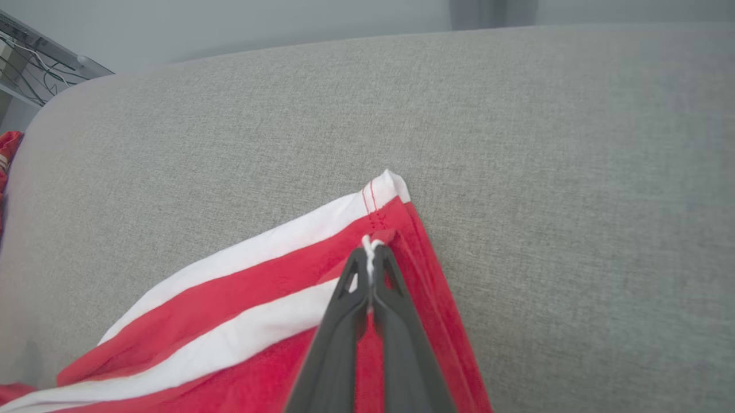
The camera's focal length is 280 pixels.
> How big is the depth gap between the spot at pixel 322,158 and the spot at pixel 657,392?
approx. 3.7 inches
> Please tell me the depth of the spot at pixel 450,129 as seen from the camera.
approx. 6.7 inches
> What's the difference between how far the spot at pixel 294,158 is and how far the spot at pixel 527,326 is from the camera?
approx. 3.2 inches
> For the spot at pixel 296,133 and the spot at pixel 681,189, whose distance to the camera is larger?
the spot at pixel 296,133
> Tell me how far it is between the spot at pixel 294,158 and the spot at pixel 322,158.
approx. 0.9 inches
